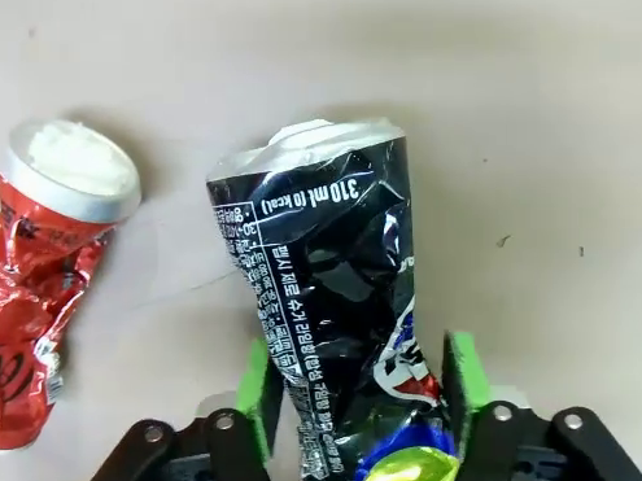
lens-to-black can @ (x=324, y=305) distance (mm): 113
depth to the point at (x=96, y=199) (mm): 118
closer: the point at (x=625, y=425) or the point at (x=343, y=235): point at (x=343, y=235)
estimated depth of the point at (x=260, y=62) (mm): 145
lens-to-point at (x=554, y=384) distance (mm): 176
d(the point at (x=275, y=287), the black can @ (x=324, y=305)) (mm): 13
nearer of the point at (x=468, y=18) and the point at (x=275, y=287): point at (x=275, y=287)
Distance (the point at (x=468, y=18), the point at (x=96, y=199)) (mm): 128
